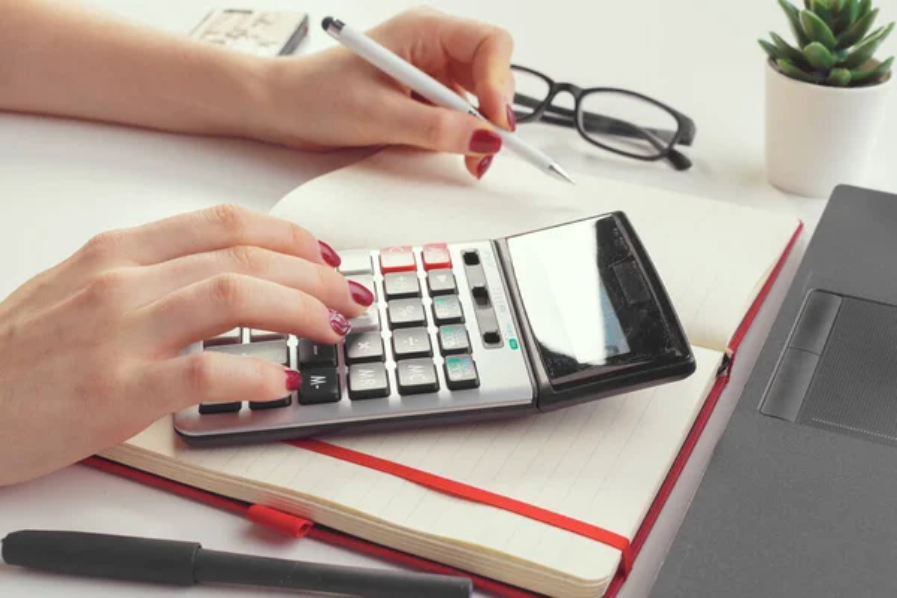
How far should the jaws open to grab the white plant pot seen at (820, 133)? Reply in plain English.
The real width of the white plant pot seen at (820, 133) is roughly 7 centimeters.

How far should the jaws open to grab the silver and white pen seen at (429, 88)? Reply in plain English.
The real width of the silver and white pen seen at (429, 88) is roughly 1 centimeter.

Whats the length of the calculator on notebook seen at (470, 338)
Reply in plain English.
The actual length of the calculator on notebook seen at (470, 338) is close to 18 centimeters.

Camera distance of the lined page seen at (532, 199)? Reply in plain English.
Relative to the camera, the lined page seen at (532, 199) sits at a depth of 69 centimeters.

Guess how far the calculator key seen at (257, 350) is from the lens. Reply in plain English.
The distance between the lens and the calculator key seen at (257, 350) is 57 centimeters.

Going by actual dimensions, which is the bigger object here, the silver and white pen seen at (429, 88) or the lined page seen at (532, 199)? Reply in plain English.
Setting the silver and white pen seen at (429, 88) against the lined page seen at (532, 199), the bigger one is the lined page.

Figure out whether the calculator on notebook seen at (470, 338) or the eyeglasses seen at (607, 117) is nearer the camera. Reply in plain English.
Comparing the eyeglasses seen at (607, 117) and the calculator on notebook seen at (470, 338), the smaller distance from the camera belongs to the calculator on notebook.

